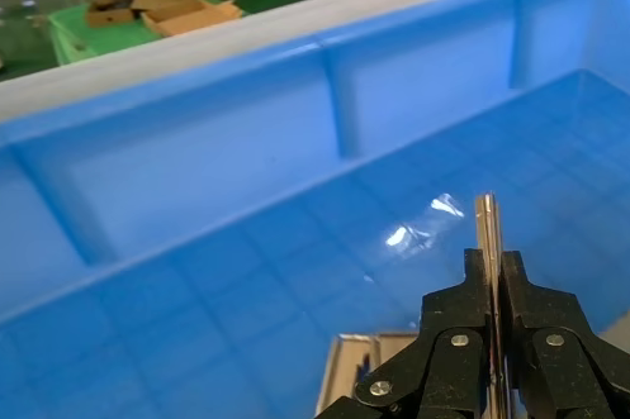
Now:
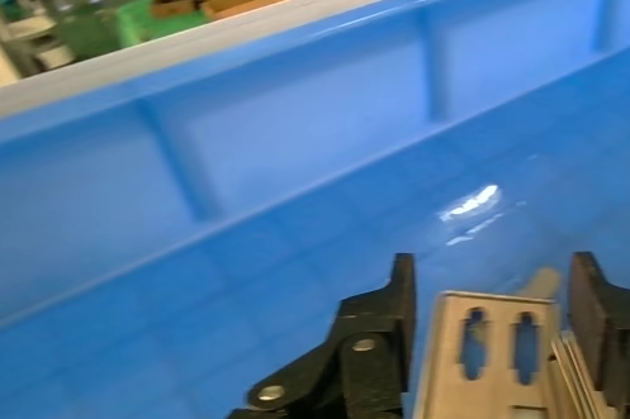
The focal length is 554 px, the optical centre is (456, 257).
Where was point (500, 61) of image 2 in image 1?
[412, 98]
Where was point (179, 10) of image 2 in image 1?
[117, 19]
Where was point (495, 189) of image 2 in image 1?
[404, 228]
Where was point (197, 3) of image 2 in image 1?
[136, 12]
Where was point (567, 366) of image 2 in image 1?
hidden
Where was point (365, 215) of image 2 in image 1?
[269, 256]
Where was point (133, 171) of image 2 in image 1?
[9, 217]
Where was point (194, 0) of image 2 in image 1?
[133, 9]
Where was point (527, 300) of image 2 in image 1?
hidden
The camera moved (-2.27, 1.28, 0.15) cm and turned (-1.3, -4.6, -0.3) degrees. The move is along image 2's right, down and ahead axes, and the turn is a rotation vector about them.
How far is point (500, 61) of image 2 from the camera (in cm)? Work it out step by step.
Same point in image 1: (412, 98)
Lens distortion: small
Without the rotation = (412, 98) rotated by (1.3, 4.6, 0.3) degrees = (457, 85)
Disparity in x = 457 - 500 = -43 px
Pixels from centre = 457 - 456 = 1 px
Depth = (focal length * move right - pixels from centre * move ahead) / disparity = (554 * (-2.27) - 1 * 0.15) / (-43) = (-1257.58 - 0.15) / (-43) = -1257.73 / (-43) = 29.2 cm
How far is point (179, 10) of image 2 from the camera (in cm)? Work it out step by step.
Same point in image 1: (117, 19)
Lens distortion: small
Without the rotation = (117, 19) rotated by (1.3, 4.6, 0.3) degrees = (174, 13)
Disparity in x = 174 - 179 = -5 px, too small to triangulate
Depth by eye: about 214.7 cm
